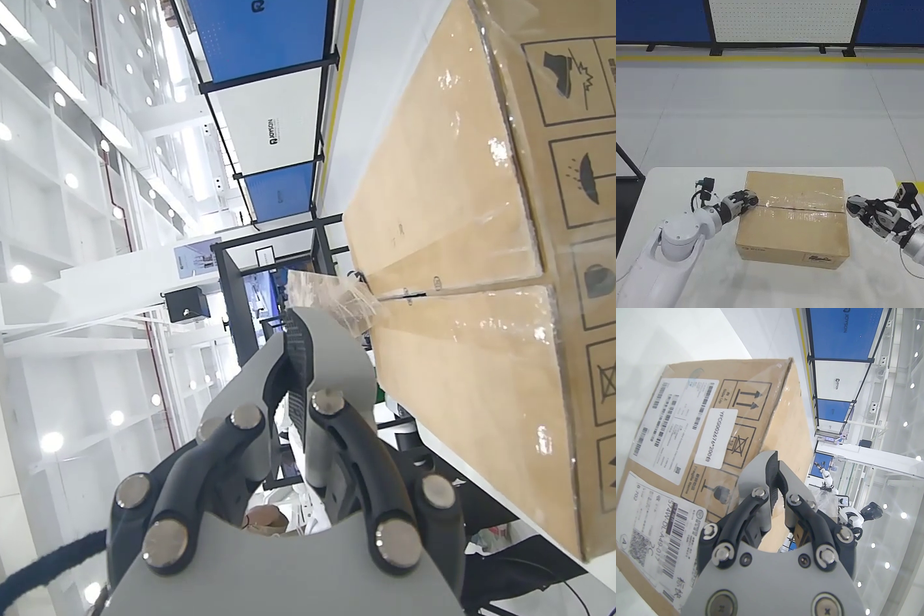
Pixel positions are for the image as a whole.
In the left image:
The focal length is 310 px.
What's the depth to the spot at pixel (142, 530) (cm)?
6.0 cm.
If I drew a straight line from the spot at pixel (142, 530) to the spot at pixel (72, 551), how long would it be (cm)?
2.7 cm.
I want to know how far the spot at pixel (72, 551) is from the camera. [cm]
6.8 cm.
